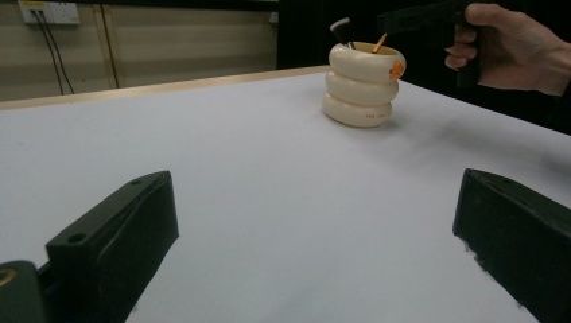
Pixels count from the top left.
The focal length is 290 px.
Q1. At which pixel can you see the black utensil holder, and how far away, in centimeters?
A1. I don't see the black utensil holder anywhere in the frame.

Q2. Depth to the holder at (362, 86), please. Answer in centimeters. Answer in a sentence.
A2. It's roughly 37.5 cm from the lens.

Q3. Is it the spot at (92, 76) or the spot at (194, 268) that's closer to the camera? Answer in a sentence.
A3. The closer one is the spot at (194, 268).

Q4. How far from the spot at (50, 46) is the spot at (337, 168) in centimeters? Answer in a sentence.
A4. The distance is about 137.3 cm.

